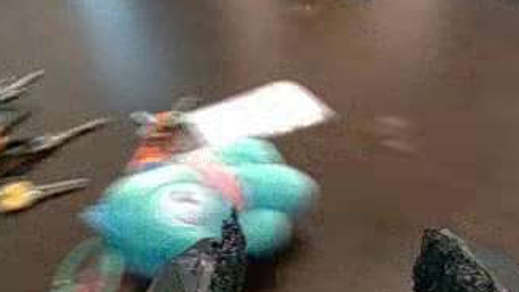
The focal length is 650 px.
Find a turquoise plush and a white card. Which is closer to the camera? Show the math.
Turquoise plush: pixel (162, 210), depth: about 27.2 cm
White card: pixel (275, 108), depth: about 43.0 cm
Compare the depths: 27.2 < 43.0
Closer to the camera: turquoise plush
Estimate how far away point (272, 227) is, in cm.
29.8
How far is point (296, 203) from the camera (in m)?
0.308
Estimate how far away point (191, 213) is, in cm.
27.3
